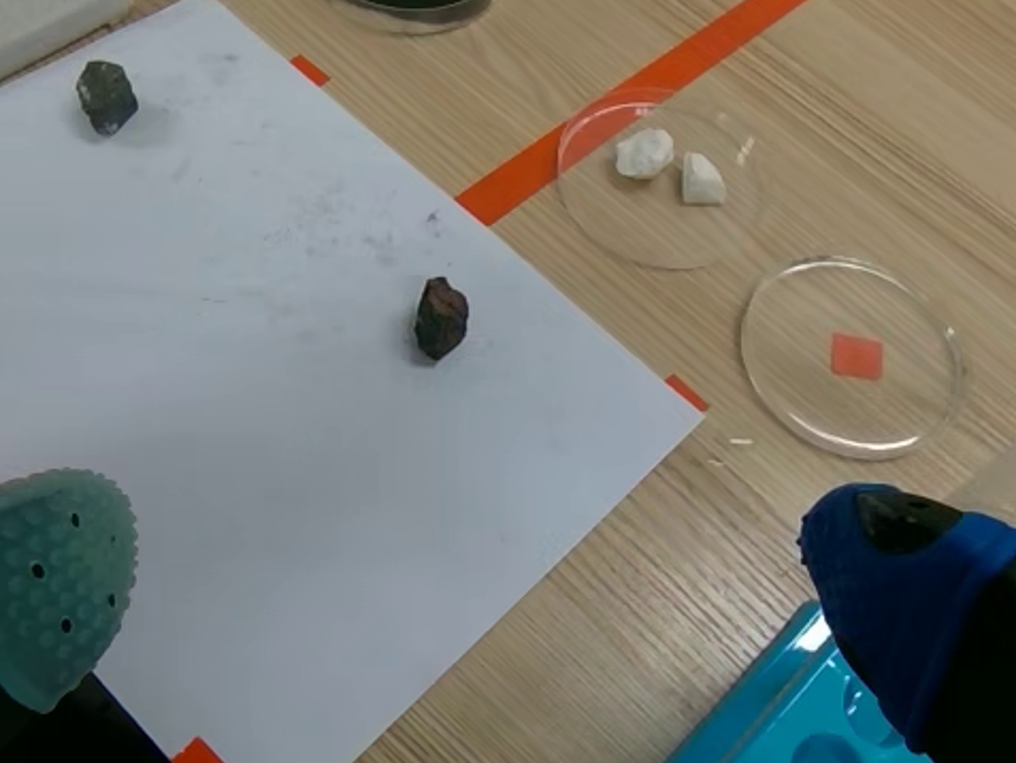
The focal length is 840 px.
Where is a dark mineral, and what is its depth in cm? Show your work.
Position in the image: (107, 101)
Opposite edges: (81, 106), (131, 86)
Size in pixels = √((131 - 81)² + (106 - 86)²) = 54 px
Real size ≈ 2.0 cm
Depth = focal length · real size / size in pixels = 840 · 2.0 / 54 = 31.1 cm
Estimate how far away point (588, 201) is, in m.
0.351
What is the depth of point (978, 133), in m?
0.397
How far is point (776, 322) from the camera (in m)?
0.338
